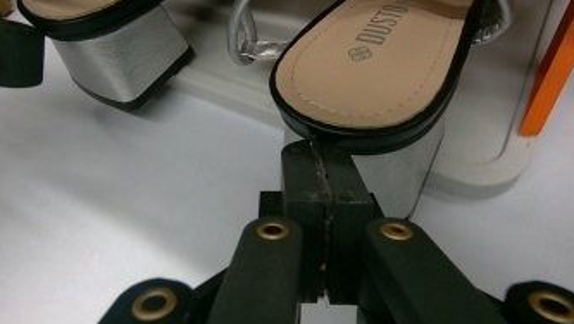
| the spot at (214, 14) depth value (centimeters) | 22.3 |
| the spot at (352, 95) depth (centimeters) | 8.8 |
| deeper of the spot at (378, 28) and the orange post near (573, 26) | orange post near (573, 26) |
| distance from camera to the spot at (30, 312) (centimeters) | 15.5 |
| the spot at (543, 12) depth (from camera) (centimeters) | 18.3 |
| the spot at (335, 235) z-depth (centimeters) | 6.9 |
